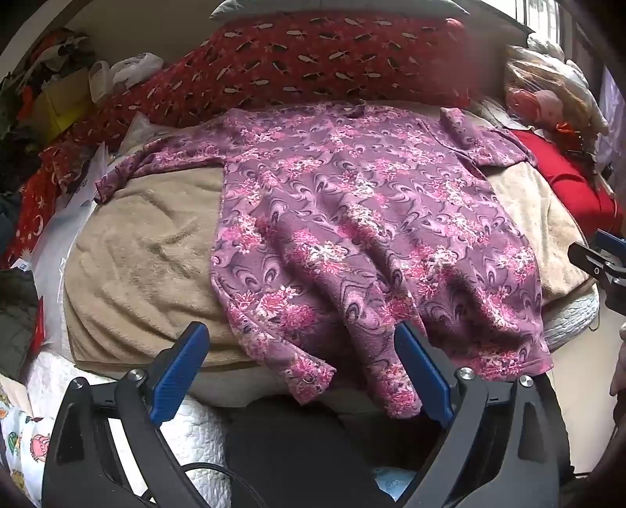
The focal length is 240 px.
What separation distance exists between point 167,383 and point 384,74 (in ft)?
2.265

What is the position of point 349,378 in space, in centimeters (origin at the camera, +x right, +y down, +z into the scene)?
(3.6, 9.4, 17.4)

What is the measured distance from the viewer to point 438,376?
0.232 ft

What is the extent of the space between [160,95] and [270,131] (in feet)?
1.195

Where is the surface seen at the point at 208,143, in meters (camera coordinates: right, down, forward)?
(-0.184, -0.226, 0.401)

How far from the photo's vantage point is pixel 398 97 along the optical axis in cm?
50.0

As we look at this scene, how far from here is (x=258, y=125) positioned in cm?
42.4

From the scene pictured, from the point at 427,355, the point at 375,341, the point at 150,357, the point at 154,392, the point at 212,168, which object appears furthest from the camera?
the point at 212,168

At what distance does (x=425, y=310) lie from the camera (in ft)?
0.522

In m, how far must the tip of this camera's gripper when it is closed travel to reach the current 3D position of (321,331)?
0.043

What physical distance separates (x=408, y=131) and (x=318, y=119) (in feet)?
0.590

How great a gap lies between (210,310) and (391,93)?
64.4 cm

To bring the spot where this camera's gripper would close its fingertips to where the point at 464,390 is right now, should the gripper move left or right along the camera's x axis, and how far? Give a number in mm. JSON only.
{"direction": "right", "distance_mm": 54}

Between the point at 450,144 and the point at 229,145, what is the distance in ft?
1.362

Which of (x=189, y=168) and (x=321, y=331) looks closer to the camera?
(x=321, y=331)

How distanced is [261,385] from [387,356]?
0.374 feet

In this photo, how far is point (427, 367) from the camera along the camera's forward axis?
0.079 metres

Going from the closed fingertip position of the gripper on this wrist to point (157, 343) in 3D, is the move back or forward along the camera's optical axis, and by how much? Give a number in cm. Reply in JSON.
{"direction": "forward", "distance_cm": 6.2}

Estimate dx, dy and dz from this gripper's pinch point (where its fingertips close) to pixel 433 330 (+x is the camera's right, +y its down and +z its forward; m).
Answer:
(0.099, 0.018, 0.029)

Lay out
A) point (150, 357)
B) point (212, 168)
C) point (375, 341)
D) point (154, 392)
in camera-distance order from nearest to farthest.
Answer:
1. point (154, 392)
2. point (375, 341)
3. point (150, 357)
4. point (212, 168)

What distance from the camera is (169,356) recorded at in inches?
3.09

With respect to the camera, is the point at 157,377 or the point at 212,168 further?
the point at 212,168

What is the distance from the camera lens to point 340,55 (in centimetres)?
41.9

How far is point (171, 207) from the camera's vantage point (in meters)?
0.315

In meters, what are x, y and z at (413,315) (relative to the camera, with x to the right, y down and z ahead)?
(0.076, 0.038, 0.152)

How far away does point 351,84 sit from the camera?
0.477 metres
